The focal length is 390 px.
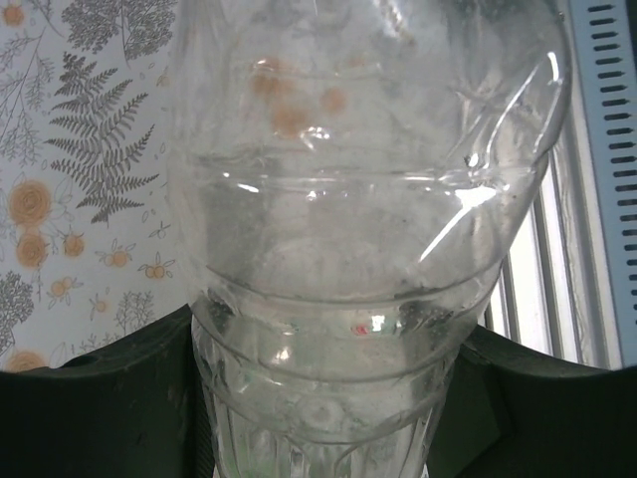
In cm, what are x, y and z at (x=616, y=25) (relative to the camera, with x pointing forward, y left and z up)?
(30.0, -23.4, 16.6)

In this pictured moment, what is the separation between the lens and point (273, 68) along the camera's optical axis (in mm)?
299

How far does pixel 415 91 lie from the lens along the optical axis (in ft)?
1.010

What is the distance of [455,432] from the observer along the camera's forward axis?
0.092 meters

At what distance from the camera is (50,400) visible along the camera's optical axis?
50 millimetres

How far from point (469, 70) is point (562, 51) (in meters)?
0.072

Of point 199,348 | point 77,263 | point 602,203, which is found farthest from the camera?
point 77,263

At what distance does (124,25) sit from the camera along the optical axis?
13.42 inches

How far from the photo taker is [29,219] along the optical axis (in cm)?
33.6

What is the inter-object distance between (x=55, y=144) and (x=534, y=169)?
40.2 cm

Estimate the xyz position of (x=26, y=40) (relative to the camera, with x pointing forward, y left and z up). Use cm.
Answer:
(35.0, 26.1, 18.0)

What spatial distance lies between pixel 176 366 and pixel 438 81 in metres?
0.299

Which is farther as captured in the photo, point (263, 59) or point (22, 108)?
point (22, 108)

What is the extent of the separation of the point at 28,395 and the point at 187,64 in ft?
1.073

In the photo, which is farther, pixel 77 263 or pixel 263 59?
pixel 77 263

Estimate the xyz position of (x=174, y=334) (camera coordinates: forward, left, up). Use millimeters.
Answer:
(94, 34, -23)

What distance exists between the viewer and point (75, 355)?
32.4 centimetres

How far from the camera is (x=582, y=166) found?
296mm

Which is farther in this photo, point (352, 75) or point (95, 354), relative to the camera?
point (352, 75)

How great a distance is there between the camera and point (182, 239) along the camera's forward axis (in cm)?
31.6

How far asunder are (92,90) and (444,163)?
1.009 ft

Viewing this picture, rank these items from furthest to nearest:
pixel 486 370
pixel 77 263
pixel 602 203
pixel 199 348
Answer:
pixel 77 263, pixel 602 203, pixel 199 348, pixel 486 370

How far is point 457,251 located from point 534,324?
79 mm
